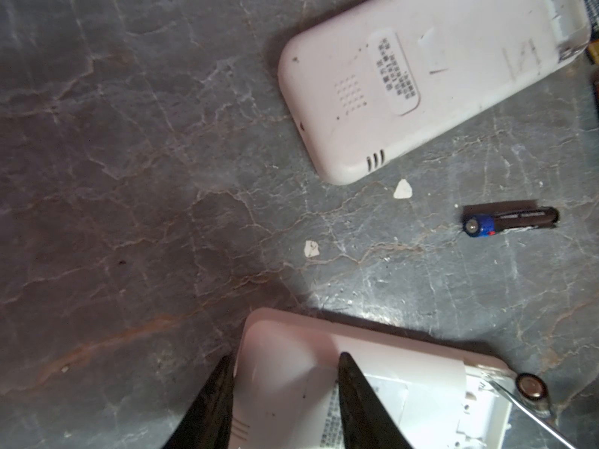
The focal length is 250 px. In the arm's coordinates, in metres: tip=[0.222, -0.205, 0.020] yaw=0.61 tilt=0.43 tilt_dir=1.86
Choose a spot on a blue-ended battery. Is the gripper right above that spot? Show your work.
Blue-ended battery: pixel (510, 225)
Spot straight below the gripper: (283, 370)
Gap right in the picture ≈ 0.103 m
Gap up in the picture ≈ 0.049 m
Picture right, in the arm's axes = (cos(yaw), sin(yaw)) = (cos(0.61), sin(0.61)) = (0.820, 0.573)
Picture up, in the arm's axes = (-sin(yaw), cos(yaw)) = (-0.573, 0.820)
Move = gap right × picture right + gap up × picture up = 0.103 × (0.820, 0.573) + 0.049 × (-0.573, 0.820) = (0.056, 0.099) m
Goal = tip + move = (0.222, -0.205) + (0.056, 0.099) = (0.278, -0.106) m
Distance to move = √(0.056² + 0.099²) = 0.114 m
Lined up (within 0.02 m)? 0.114 ≥ 0.02, so no
